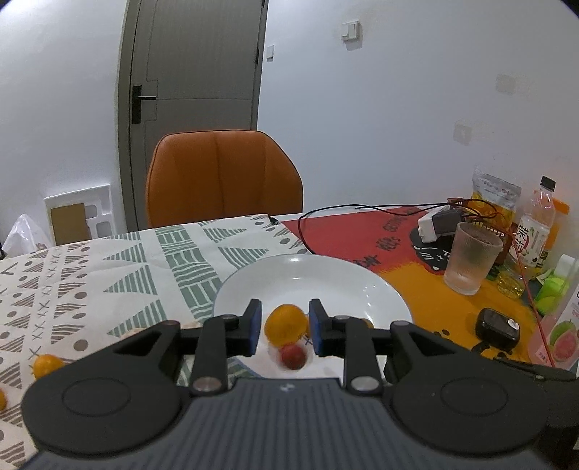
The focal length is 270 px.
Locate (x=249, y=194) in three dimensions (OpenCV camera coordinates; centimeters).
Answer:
(-11.7, -14.7, 82.0)

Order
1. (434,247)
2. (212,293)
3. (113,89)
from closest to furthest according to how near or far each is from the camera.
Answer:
1. (212,293)
2. (434,247)
3. (113,89)

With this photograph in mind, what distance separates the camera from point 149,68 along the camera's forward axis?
1.169 meters

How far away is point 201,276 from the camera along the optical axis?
0.352 metres

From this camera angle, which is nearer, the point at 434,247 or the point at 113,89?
the point at 434,247

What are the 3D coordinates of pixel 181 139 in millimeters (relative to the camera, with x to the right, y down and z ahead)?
(-297, -289, 681)

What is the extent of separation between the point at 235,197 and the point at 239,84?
3.681 ft

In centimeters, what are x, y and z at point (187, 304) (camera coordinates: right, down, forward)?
(-11.9, 7.6, 30.1)

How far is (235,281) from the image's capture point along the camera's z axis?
0.300 meters

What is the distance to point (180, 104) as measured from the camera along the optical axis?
1.374m

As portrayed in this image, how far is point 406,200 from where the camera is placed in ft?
2.750

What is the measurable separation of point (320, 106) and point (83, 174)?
139.0cm

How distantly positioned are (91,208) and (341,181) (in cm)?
144.1

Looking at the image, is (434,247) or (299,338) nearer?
(299,338)

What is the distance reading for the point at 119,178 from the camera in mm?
1365

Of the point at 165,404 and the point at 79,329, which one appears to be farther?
the point at 79,329

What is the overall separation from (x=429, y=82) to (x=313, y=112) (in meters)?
0.627

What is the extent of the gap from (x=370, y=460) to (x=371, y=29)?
1.139 metres

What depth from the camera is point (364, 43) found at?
797 millimetres

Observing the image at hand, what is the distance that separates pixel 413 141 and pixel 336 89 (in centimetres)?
45.6

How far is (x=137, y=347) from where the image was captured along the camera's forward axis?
0.077m

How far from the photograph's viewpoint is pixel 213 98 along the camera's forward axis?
4.782ft

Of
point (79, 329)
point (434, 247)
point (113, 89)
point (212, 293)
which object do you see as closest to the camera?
point (79, 329)
